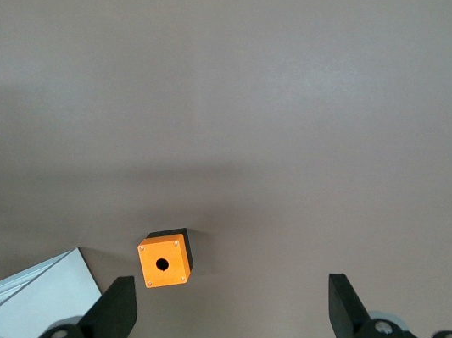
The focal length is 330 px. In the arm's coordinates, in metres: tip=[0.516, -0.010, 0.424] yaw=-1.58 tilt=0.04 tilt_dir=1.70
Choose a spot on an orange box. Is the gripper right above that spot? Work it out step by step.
Orange box: pixel (165, 259)
Going straight down, the gripper lands at: (255, 165)
Offset right in the image: about -0.153 m
Offset up in the image: about -0.151 m
Image right, in the arm's axes = (cos(yaw), sin(yaw)) = (cos(-1.58), sin(-1.58)) = (-0.009, -1.000)
Image up, in the arm's axes = (-sin(yaw), cos(yaw)) = (1.000, -0.009)
Move = offset right * image right + offset up * image up = -0.153 * (-0.009, -1.000) + (-0.151) * (1.000, -0.009) = (-0.150, 0.154) m
Goal = tip + move = (0.516, -0.010) + (-0.150, 0.154) = (0.366, 0.144) m
Distance to move = sqrt((-0.150)^2 + 0.154^2) = 0.215 m
Lined up (within 0.02 m)? 0.215 >= 0.02, so no
